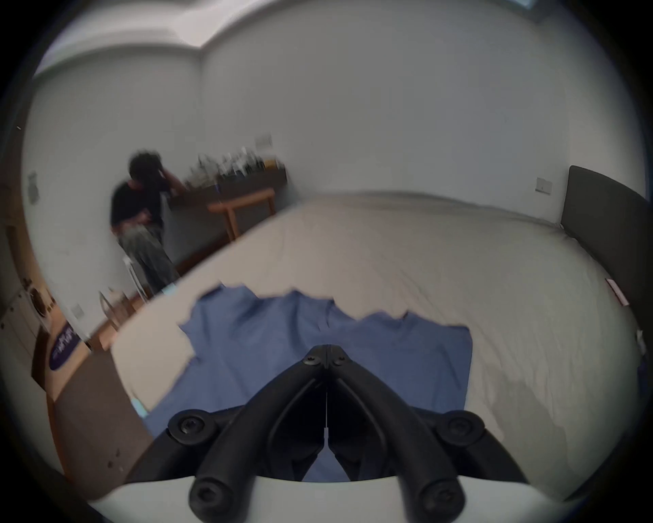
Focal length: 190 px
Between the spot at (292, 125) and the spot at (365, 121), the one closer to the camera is the spot at (365, 121).
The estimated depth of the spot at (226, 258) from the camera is 48.8 centimetres.
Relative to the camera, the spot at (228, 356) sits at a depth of 25.4 centimetres.
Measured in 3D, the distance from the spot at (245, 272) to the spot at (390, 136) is 117.3 centimetres.
